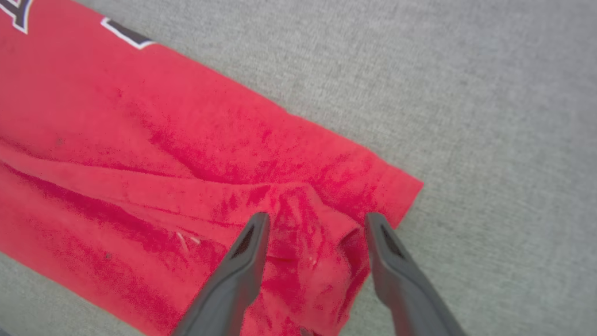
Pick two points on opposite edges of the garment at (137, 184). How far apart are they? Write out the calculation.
Physical size: about 13.4 cm
Edge pixels: (81, 296), (200, 63)
Apparent size = sqrt((200 - 81)^2 + (296 - 63)^2) = 262 px
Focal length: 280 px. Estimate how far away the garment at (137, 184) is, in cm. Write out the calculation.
Distance from the camera = focal length * physical size / apparent size = 280 * 13.4 / 262 = 14.3 cm
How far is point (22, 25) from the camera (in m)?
0.15
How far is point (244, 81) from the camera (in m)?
0.14
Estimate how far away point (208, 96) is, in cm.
14.1
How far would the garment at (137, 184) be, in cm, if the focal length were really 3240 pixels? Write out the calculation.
Distance from the camera = focal length * physical size / apparent size = 3240 * 13.4 / 262 = 165.7 cm
